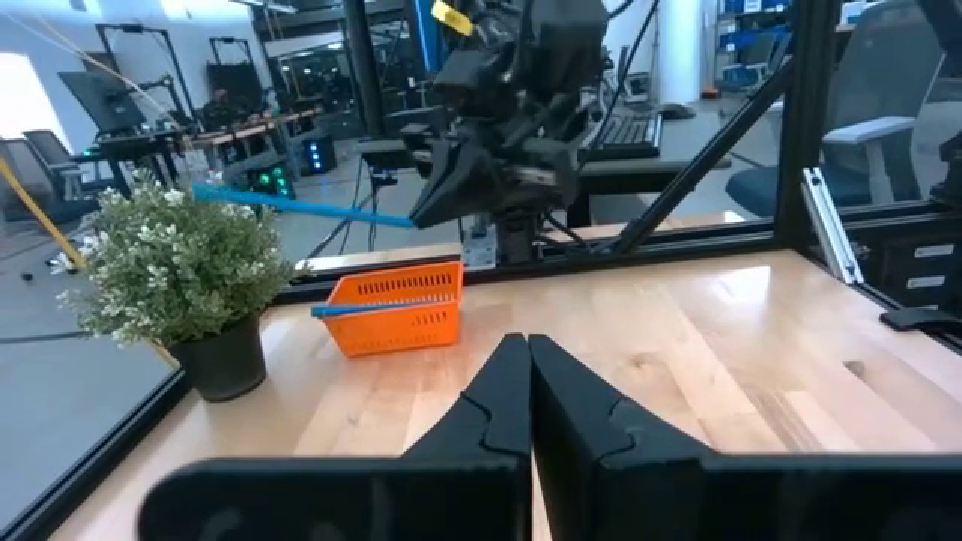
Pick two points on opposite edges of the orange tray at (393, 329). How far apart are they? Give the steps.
Actual size ~ 14.5 cm
Edges: (322, 319), (459, 301)
Size in pixels = sqrt((459 - 322)**2 + (319 - 301)**2) = 138 px
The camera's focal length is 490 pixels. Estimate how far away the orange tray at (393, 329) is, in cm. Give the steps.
Depth = focal length * actual size / size in pixels = 490 * 14.5 / 138 = 51.5 cm
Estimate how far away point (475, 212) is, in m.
0.41
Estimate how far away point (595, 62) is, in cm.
41.8
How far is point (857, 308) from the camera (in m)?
0.49
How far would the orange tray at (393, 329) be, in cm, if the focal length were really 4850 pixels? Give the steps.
Depth = focal length * actual size / size in pixels = 4850 * 14.5 / 138 = 509.6 cm
